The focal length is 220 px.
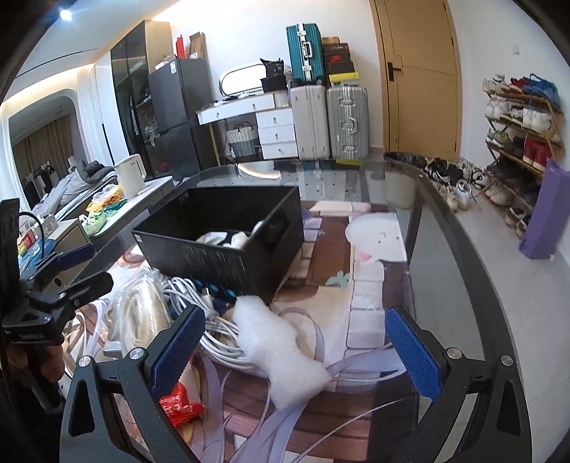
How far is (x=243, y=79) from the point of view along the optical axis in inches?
70.76

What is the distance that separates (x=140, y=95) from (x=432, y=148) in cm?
357.2

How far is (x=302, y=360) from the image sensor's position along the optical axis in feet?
0.429

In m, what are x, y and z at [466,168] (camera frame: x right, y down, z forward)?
(1.492, -0.685, 1.385)

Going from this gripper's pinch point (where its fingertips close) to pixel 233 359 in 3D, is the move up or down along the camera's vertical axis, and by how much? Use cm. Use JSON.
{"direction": "down", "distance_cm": 4.6}

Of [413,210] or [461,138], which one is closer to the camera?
[413,210]

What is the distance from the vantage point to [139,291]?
0.508 feet

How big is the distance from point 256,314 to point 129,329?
11.6 centimetres

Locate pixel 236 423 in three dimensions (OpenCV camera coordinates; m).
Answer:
(-0.043, 0.126, 0.115)

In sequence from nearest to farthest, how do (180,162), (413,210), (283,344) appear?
(283,344), (413,210), (180,162)

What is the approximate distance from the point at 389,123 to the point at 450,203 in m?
1.314

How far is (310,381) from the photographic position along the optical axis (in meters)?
0.118

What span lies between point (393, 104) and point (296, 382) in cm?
245.9

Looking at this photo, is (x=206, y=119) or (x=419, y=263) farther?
(x=206, y=119)

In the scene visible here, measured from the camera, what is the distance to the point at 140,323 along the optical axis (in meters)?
0.138

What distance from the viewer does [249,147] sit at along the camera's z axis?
2006 millimetres

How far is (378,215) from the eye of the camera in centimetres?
31.4

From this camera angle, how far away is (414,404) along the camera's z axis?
0.110 metres

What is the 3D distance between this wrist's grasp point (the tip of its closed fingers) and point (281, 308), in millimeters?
75

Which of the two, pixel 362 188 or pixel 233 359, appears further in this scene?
pixel 362 188

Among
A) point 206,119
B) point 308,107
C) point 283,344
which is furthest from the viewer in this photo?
point 206,119

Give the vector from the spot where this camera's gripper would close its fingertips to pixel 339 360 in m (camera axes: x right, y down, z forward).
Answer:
(0.033, 0.052, 0.022)

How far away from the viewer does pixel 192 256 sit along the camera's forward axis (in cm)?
18.0

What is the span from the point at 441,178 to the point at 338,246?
159.9 centimetres

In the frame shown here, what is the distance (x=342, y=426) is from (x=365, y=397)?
0.027m

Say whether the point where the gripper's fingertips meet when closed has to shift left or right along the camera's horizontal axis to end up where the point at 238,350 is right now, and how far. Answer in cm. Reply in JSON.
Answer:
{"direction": "left", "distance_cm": 4.5}

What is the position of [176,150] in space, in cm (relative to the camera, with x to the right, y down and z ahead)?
(-138.0, -111.6, 209.1)
